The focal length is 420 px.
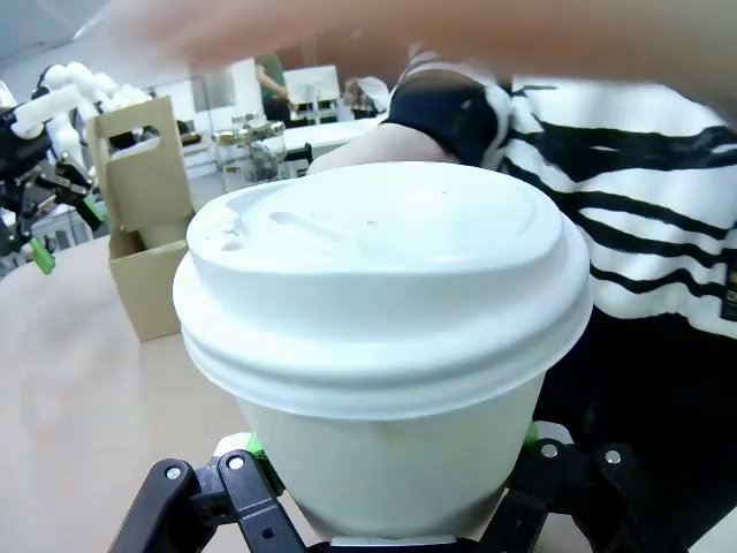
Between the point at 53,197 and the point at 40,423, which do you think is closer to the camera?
the point at 40,423

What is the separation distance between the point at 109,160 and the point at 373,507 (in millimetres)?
425

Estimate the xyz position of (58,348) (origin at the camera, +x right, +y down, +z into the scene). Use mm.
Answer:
(-347, 69, 374)

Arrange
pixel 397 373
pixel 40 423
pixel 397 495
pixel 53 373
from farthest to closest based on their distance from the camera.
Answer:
pixel 53 373, pixel 40 423, pixel 397 495, pixel 397 373

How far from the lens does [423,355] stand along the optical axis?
6.0cm

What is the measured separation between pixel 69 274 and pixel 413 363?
0.704 metres

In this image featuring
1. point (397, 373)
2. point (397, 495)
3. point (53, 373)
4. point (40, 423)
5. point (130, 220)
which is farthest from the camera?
point (130, 220)

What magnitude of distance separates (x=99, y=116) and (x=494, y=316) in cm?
43.5

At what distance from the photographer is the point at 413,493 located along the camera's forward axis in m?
0.082

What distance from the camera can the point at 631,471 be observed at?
80mm

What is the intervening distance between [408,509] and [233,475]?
43 millimetres

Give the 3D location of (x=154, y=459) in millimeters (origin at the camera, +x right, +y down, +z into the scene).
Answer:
(-146, 118, 244)

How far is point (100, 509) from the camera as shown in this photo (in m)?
0.203

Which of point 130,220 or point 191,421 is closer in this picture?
point 191,421

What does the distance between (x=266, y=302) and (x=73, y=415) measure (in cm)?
33.7

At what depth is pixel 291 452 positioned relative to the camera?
82 mm

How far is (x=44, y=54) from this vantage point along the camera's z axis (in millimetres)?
3719

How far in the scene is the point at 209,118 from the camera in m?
4.976

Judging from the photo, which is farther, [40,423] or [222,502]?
[40,423]

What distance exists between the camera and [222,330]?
69 mm

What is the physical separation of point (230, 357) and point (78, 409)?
32.9 cm

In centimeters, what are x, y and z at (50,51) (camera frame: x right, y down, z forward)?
(-425.9, -314.1, 374.0)

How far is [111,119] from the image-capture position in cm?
34.2
